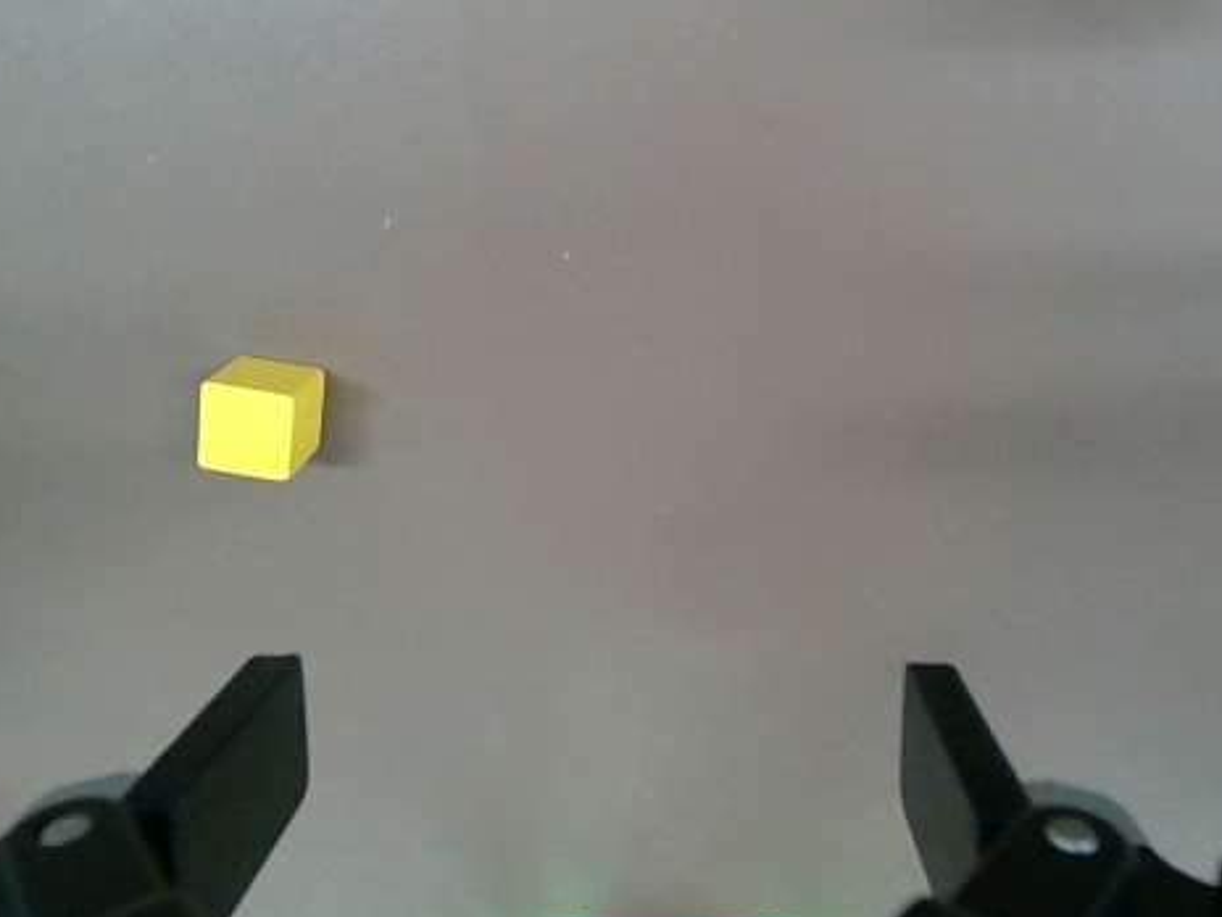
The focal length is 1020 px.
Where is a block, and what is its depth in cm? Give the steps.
Pixel: (262, 407)
Edge pixels: (201, 412), (319, 424)
Apparent size = sqrt((319 - 201)^2 + (424 - 412)^2) = 119 px
Actual size ≈ 6.1 cm
Depth = focal length * actual size / apparent size = 1020 * 6.1 / 119 = 52.3 cm
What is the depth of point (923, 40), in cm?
53.1
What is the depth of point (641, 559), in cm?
60.7
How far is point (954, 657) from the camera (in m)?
0.623
